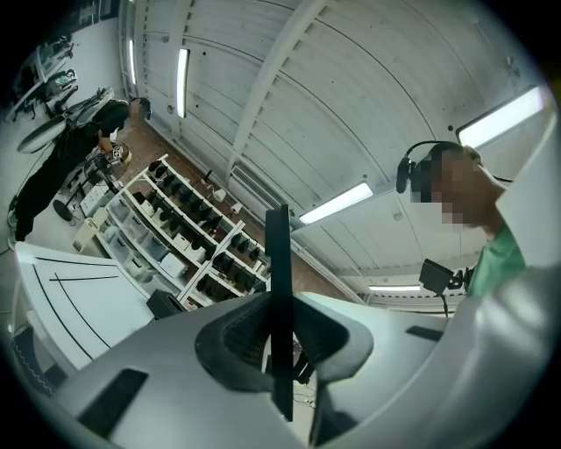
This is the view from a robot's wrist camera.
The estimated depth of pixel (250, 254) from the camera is 2.31 m.
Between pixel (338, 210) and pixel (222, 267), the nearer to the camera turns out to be pixel (338, 210).
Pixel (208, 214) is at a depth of 2.16 m.
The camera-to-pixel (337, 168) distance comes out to 1.75 m.
